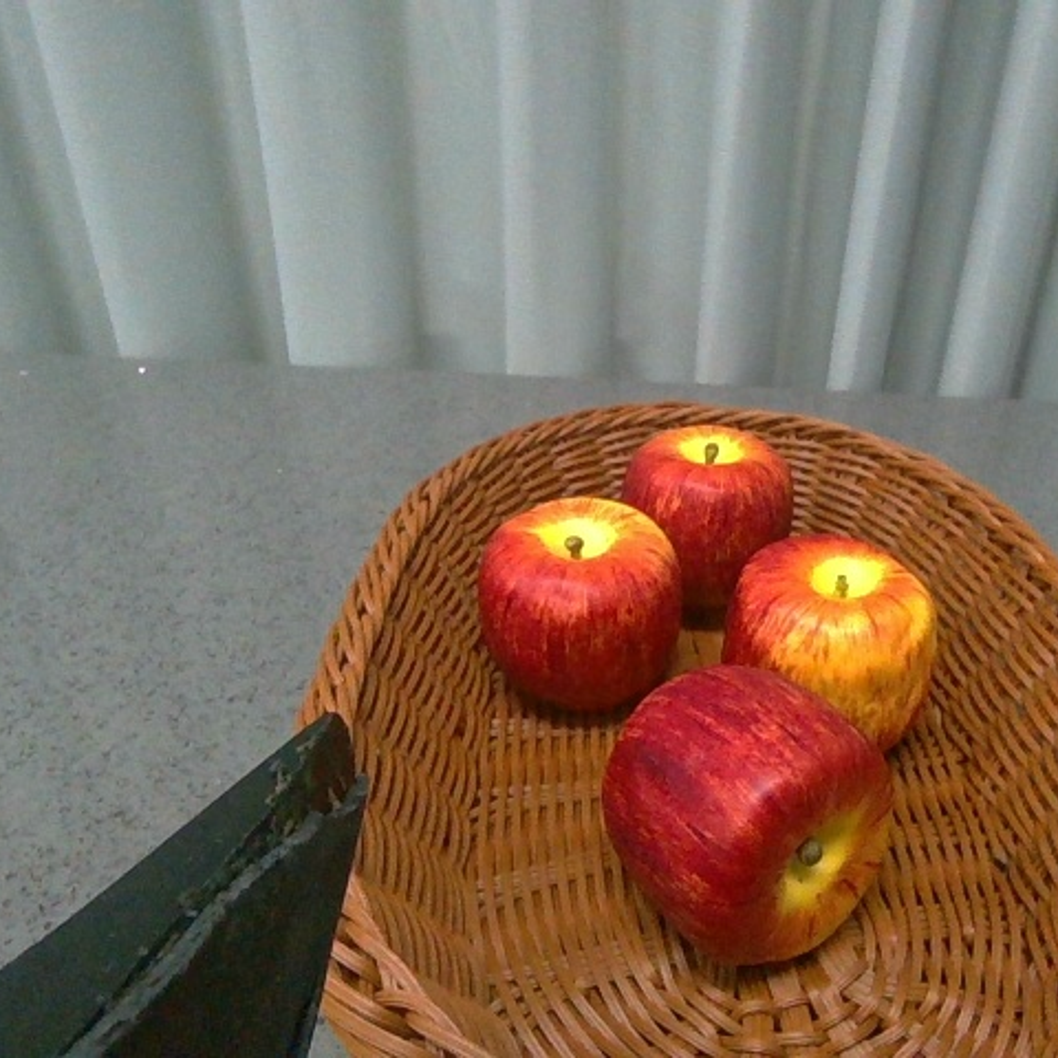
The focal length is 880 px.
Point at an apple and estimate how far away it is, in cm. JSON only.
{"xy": [748, 799], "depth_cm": 19.6}
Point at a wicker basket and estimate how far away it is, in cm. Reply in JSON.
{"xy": [499, 935], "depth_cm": 23.3}
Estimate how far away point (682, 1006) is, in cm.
21.9
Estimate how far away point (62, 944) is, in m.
0.063
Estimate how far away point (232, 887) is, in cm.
7.0
